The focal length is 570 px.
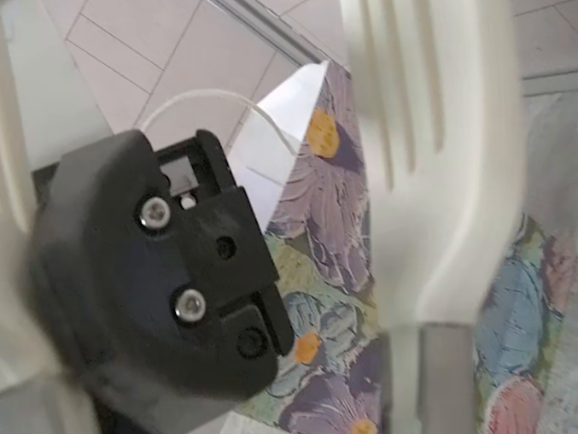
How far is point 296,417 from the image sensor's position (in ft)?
1.122

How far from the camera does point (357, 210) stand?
0.365 meters

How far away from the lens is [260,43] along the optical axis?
86.7 cm

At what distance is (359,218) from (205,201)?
0.715 ft

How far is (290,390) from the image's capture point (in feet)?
1.113

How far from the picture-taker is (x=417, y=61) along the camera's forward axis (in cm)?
6.9

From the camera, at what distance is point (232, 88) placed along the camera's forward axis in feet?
2.823

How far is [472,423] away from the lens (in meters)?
0.067

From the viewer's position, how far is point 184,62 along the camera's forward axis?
83.1 centimetres

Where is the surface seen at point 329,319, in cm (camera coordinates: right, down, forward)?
(2.3, 5.9, 35.1)

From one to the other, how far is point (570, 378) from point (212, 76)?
605 mm

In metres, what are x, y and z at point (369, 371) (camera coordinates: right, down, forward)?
(0.050, 0.092, 0.365)

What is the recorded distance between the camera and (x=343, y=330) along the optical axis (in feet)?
1.167

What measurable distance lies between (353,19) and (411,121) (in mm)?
20

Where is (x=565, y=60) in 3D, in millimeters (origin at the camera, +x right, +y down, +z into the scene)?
(281, -148, 600)
